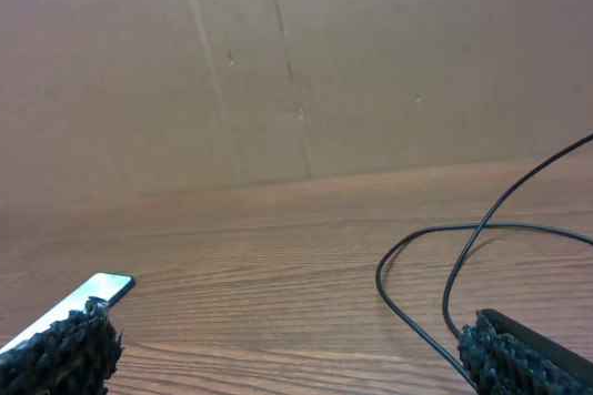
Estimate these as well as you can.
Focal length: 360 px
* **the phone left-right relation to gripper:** left
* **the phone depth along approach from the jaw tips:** 29.3 cm
